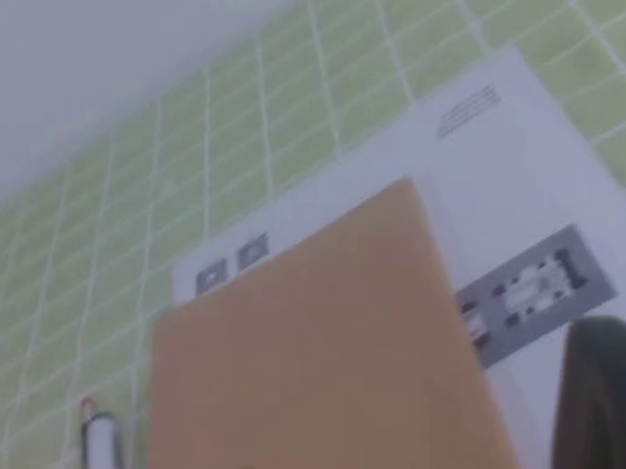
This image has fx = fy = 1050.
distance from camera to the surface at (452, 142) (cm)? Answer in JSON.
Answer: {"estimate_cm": 47.6}
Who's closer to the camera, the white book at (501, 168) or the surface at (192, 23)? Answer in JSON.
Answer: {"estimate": "white book at (501, 168)"}
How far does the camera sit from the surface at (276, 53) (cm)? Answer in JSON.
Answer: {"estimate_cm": 72.7}
